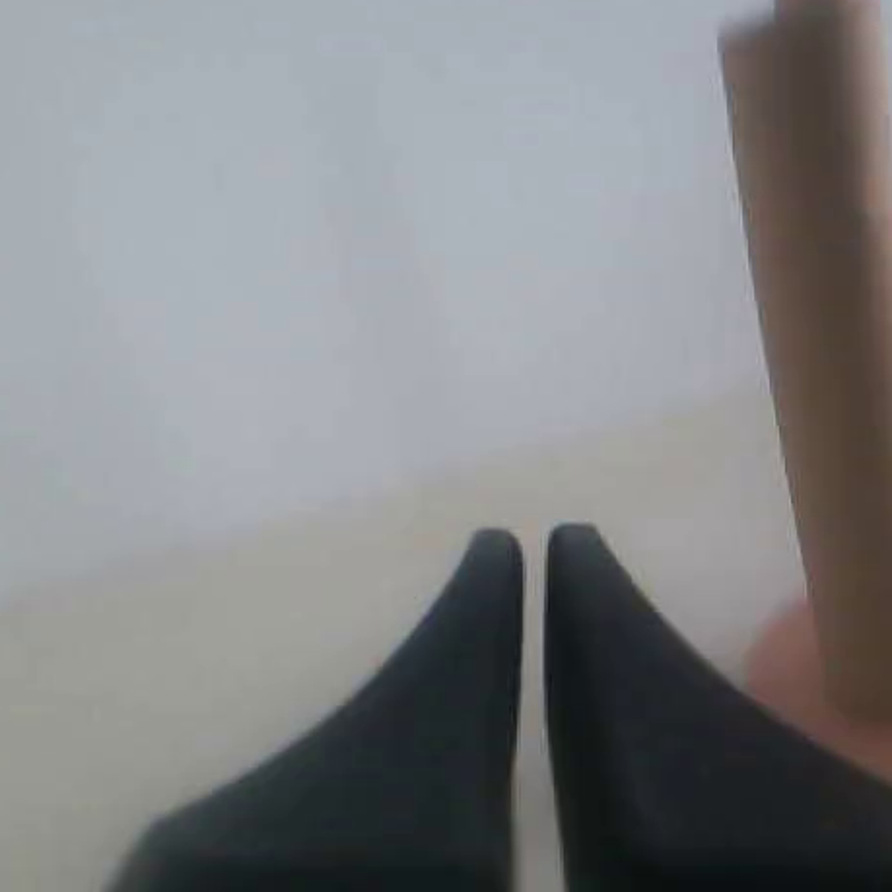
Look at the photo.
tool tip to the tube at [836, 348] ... 18.9 cm
